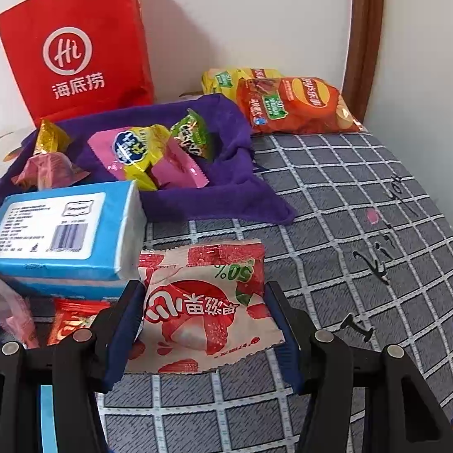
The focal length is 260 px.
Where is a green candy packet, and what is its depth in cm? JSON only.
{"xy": [190, 132], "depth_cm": 28.9}
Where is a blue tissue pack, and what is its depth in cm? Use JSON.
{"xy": [74, 240], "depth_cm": 17.1}
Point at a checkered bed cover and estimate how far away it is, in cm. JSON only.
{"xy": [234, 420], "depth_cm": 13.1}
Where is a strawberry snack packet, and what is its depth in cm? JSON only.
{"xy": [206, 315], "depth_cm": 9.5}
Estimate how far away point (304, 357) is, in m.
0.066
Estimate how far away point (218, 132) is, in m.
0.327
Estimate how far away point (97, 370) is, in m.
0.061
